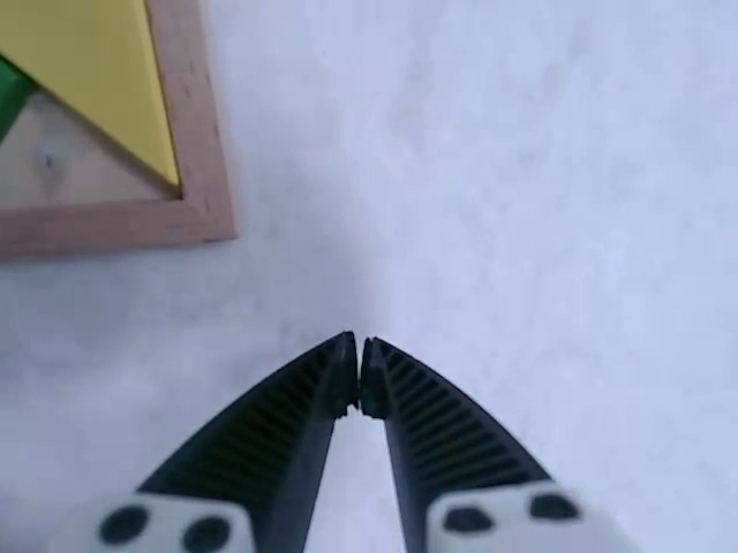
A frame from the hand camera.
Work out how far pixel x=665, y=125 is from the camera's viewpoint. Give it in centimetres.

The camera is 11.2 centimetres from pixel x=665, y=125.

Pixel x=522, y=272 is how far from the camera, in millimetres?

Roughly 121 millimetres.

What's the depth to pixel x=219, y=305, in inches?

That's 4.9 inches.

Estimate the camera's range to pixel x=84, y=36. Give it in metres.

Approximately 0.100 metres.

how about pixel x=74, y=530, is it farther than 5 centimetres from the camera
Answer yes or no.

Yes

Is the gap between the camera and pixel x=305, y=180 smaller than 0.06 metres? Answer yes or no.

No

